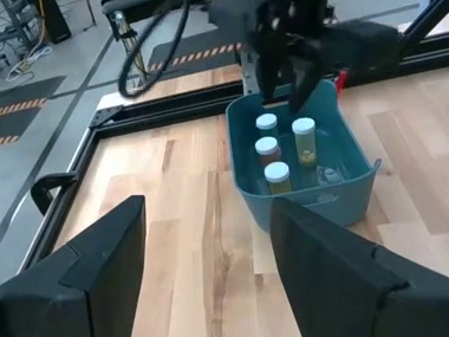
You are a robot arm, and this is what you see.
The bottle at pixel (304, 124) is out of line with the gripper, and to fix that it must be moved in the image to the left.
The correct sideways move for the gripper to line up with the cap at pixel (278, 169) is to the right.
